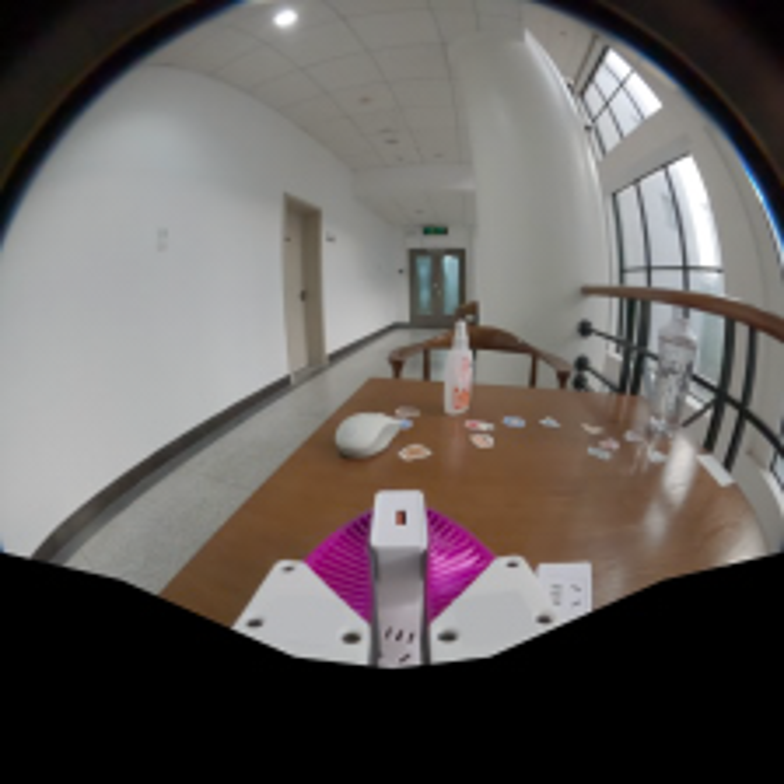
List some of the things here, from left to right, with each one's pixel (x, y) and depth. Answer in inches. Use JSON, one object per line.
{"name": "white computer mouse", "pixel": [362, 435], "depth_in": 14.9}
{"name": "small sticker", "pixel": [414, 453], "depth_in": 15.3}
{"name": "white spray bottle", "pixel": [460, 355], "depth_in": 18.6}
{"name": "wooden chair", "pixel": [481, 337], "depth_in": 45.6}

